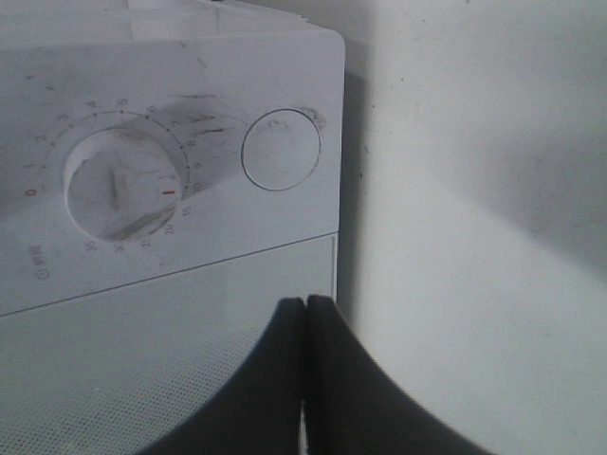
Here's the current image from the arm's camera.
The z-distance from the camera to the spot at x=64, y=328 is 18.8 centimetres.
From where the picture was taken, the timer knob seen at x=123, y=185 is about 15.8 centimetres away.
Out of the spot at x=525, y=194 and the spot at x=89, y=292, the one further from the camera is the spot at x=89, y=292.
